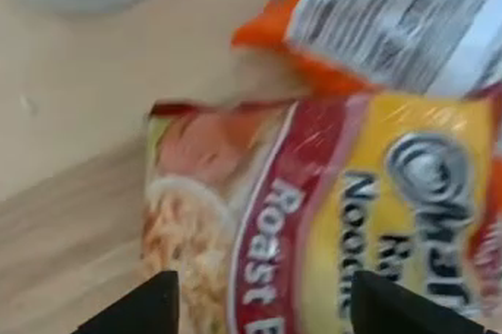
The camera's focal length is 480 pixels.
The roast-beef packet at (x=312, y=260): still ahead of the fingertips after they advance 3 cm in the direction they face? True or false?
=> false
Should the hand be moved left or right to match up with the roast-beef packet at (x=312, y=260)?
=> right
